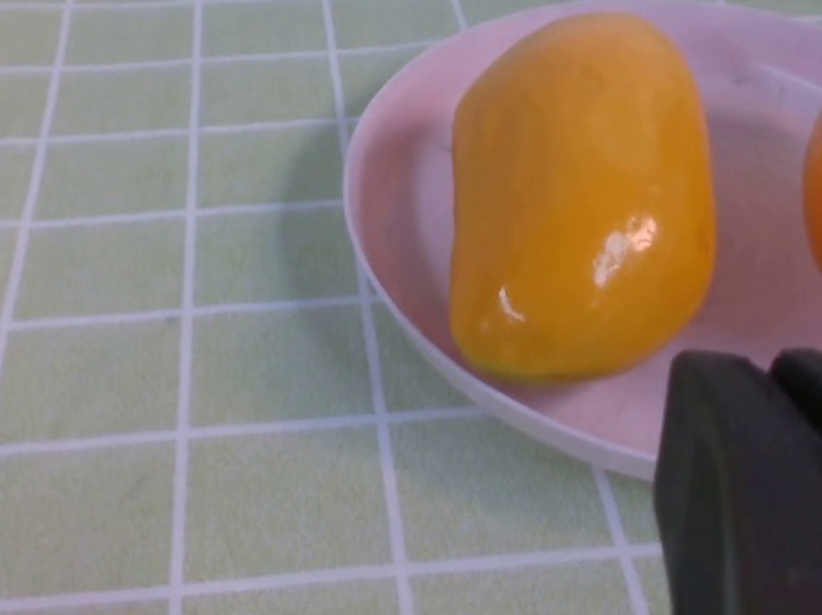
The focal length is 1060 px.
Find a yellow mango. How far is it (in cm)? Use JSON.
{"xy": [586, 227], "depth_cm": 22.8}
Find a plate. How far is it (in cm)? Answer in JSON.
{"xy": [759, 62], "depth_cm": 34.9}
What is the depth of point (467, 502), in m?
0.242
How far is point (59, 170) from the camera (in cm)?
33.4
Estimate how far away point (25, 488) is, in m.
0.248
